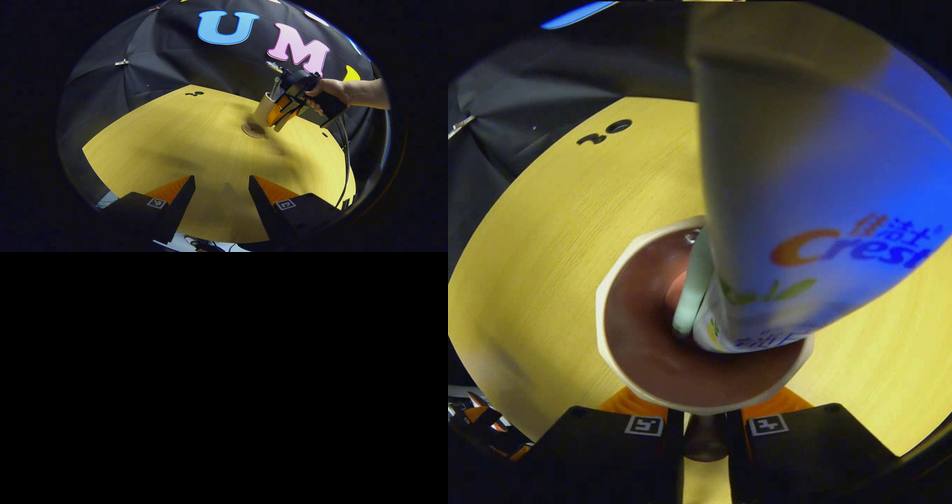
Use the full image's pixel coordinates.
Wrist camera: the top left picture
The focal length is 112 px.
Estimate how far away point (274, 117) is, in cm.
27.7
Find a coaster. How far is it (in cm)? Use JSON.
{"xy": [253, 130], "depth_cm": 37.5}
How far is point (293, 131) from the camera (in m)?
0.452
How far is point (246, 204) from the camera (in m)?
0.162
